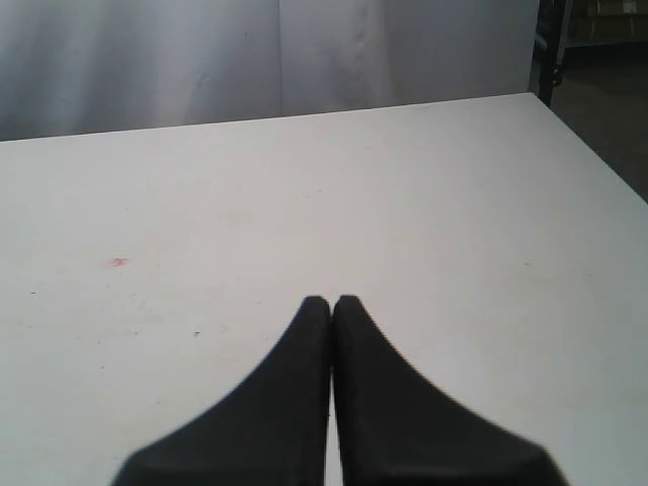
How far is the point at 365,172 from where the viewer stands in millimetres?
537

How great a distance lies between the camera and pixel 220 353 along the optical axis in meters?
0.350

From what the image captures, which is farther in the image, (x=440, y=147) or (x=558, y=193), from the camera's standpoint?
(x=440, y=147)

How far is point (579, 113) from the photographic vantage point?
85.24 inches

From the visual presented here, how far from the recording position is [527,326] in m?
0.349

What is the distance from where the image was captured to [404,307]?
37.2 centimetres

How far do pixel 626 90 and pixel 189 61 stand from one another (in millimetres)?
2266

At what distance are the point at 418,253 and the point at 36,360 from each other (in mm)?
299

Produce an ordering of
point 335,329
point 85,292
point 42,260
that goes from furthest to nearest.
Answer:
point 42,260
point 85,292
point 335,329

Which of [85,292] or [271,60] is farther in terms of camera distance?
[271,60]

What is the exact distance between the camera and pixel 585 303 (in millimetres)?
363

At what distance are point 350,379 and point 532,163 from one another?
50.3cm

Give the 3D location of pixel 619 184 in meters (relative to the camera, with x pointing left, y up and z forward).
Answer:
(-0.284, 0.036, 0.482)

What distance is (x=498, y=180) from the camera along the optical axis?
504mm

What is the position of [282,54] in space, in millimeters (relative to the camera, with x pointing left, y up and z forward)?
(61, 257, 764)

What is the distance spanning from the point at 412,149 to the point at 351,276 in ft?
0.739

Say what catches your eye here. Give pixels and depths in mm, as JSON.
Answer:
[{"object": "bare table", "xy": [425, 203], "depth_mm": 482}]

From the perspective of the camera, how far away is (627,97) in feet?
7.427
